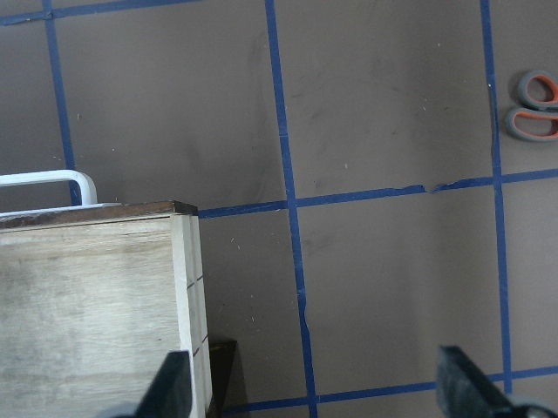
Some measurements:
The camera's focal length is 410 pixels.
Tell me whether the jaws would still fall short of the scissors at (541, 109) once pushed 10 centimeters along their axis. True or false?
true
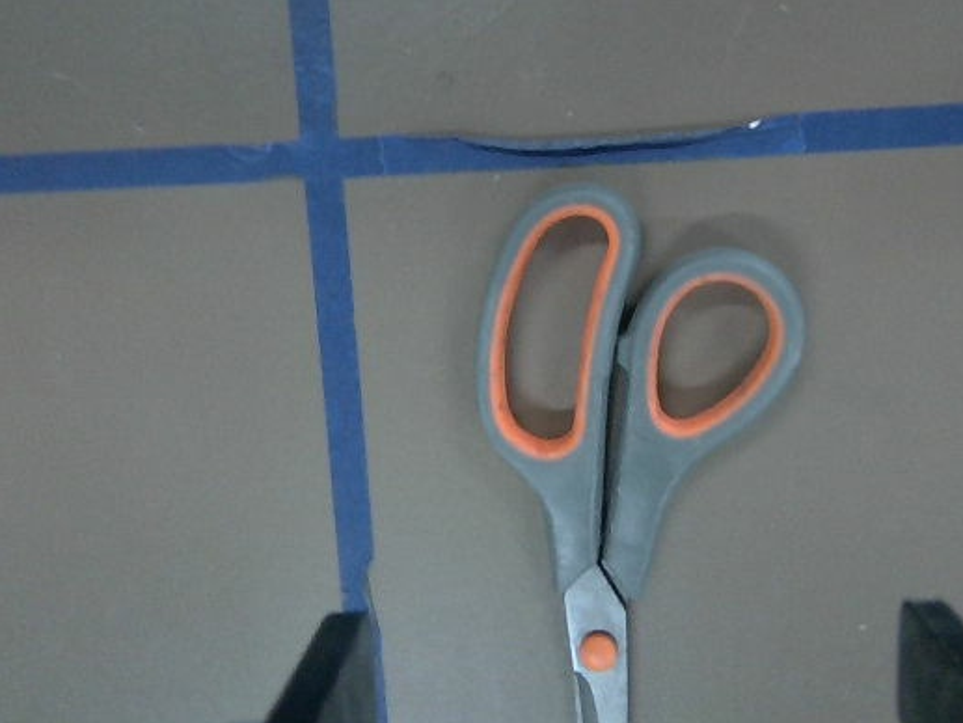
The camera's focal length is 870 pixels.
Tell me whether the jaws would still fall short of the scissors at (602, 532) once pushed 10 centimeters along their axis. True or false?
false
